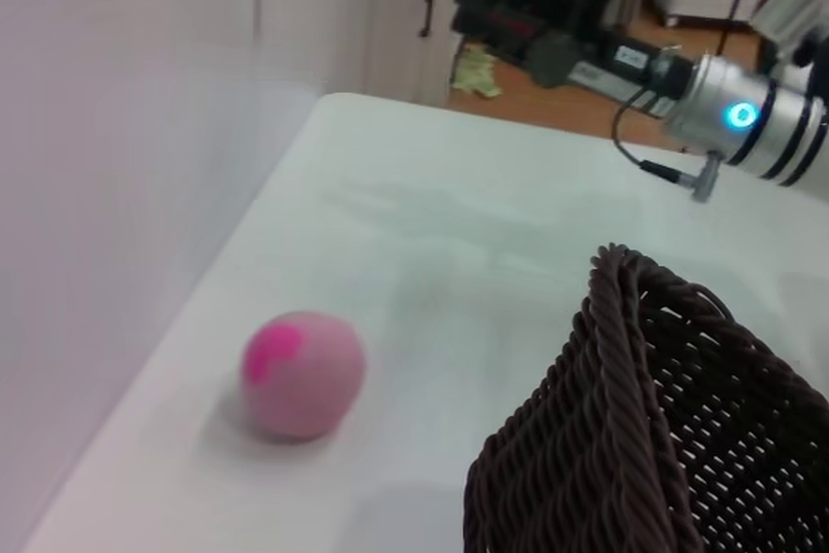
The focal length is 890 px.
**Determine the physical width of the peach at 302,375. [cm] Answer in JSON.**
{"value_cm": 6.1}

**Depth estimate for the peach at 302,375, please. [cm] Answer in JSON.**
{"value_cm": 44.4}

